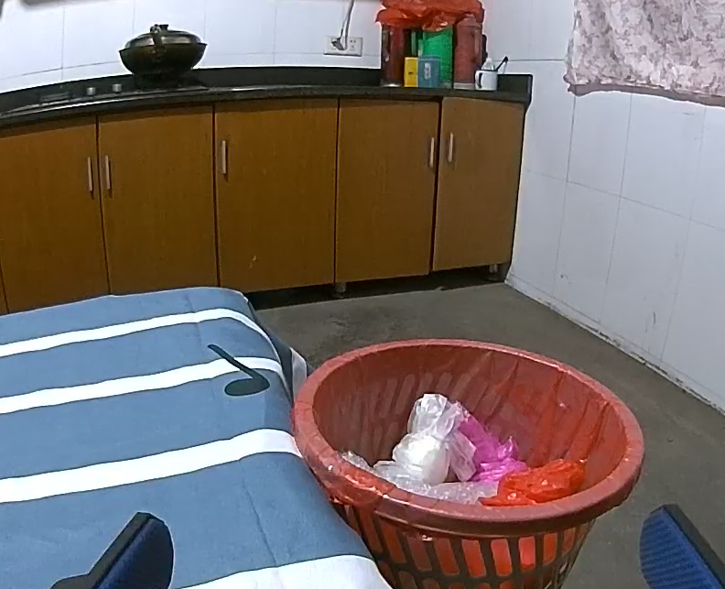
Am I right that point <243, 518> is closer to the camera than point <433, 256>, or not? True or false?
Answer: True.
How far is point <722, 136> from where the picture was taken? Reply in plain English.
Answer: Judging by eye, point <722, 136> is 1.25 meters from the camera.
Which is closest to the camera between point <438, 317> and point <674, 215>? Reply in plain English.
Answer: Comparing how far point <438, 317> and point <674, 215> are from the camera, the nearer is point <674, 215>.
